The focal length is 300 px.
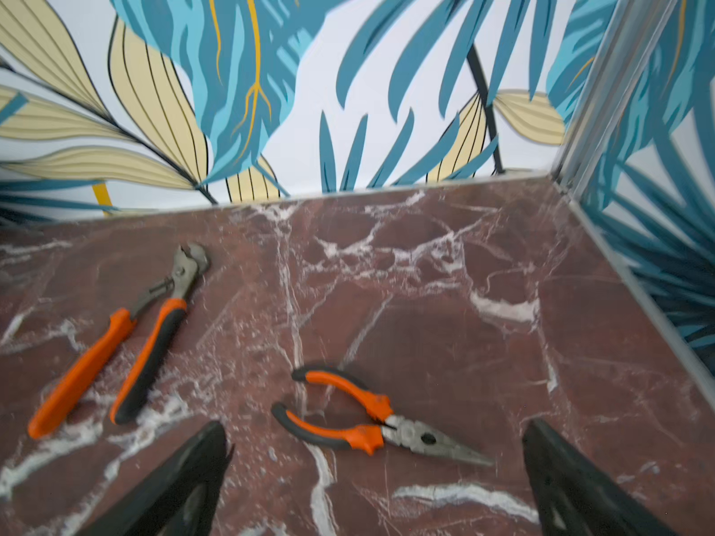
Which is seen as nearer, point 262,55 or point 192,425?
point 192,425

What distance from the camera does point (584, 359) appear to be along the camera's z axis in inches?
10.10

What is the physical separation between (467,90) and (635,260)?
28.4cm

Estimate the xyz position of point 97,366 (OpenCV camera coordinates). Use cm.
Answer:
(-23.9, 8.5, 29.3)

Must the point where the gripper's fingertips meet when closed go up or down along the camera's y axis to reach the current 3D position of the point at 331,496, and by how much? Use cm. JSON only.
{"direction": "down", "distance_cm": 10.3}

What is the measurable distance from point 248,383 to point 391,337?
5.31 inches

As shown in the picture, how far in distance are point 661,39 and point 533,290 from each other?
0.274 metres

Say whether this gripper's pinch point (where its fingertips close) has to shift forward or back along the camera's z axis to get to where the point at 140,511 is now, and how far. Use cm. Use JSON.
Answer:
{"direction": "back", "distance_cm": 3.0}

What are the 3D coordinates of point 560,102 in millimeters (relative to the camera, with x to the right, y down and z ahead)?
(270, -206, 381)

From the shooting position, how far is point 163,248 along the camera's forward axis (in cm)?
39.9

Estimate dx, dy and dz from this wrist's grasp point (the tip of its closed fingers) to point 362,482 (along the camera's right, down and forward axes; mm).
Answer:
(-2, 97, 127)

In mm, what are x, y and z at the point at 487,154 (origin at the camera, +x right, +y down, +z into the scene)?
(191, -155, 429)

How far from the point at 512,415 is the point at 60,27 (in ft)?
1.806

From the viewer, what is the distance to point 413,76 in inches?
14.12

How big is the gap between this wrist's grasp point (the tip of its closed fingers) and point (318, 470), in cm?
16.7

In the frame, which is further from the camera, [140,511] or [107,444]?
[107,444]

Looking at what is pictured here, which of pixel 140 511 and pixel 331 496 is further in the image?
pixel 331 496

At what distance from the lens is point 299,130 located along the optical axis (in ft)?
1.304

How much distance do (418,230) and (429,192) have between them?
0.241 ft

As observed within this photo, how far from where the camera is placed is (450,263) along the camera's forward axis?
1.104 feet

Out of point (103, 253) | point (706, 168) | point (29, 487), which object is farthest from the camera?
point (103, 253)

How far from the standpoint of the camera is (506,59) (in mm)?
348

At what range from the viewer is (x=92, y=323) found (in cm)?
33.6

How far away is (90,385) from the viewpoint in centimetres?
29.1

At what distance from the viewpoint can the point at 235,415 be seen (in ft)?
0.856

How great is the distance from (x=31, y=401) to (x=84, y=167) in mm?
281

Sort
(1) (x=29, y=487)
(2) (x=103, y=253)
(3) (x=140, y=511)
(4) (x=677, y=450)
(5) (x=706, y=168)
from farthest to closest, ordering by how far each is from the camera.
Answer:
(2) (x=103, y=253), (5) (x=706, y=168), (1) (x=29, y=487), (4) (x=677, y=450), (3) (x=140, y=511)
